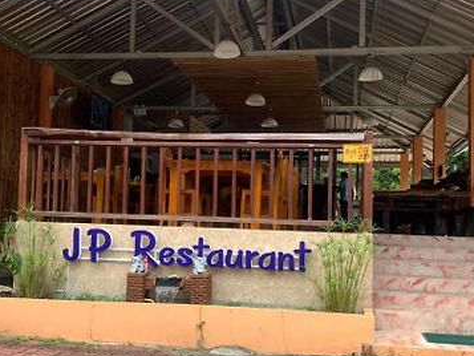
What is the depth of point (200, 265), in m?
5.598
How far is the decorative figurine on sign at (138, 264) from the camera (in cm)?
565.2
